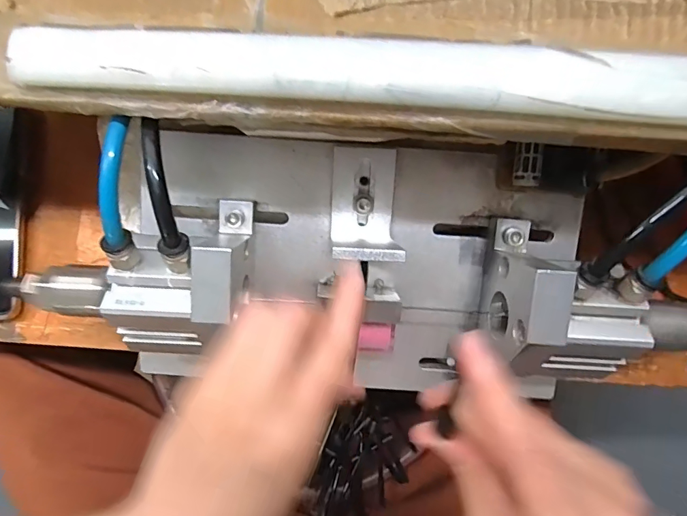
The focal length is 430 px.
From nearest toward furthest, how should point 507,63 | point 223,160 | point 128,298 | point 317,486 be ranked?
1. point 507,63
2. point 128,298
3. point 223,160
4. point 317,486

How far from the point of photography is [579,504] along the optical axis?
157mm

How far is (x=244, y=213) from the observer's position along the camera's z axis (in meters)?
0.26

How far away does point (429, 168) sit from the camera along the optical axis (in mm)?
267

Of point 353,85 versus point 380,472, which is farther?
point 380,472

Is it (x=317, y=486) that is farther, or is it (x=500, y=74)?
(x=317, y=486)

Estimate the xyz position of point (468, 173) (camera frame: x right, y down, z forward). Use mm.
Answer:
(77, -52, 269)

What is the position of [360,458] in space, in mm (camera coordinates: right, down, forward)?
(17, 208, 455)

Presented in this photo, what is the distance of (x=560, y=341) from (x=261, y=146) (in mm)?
196

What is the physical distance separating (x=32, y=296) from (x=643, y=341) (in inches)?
12.64

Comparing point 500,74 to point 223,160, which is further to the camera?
point 223,160

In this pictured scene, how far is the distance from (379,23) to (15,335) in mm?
316

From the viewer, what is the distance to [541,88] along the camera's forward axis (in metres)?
0.17

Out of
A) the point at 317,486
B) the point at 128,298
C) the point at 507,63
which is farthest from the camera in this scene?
the point at 317,486

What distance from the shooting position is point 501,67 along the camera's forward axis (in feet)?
0.57

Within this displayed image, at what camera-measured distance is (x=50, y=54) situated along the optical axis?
17.6 cm

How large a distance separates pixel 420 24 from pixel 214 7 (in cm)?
9.3

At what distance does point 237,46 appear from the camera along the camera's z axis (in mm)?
174

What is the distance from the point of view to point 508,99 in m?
0.17

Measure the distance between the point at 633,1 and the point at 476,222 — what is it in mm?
130

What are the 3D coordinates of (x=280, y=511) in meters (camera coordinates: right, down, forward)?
(-0.026, 0.103, 0.177)

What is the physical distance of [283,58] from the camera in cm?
17.3

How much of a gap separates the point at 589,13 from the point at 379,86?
102 millimetres
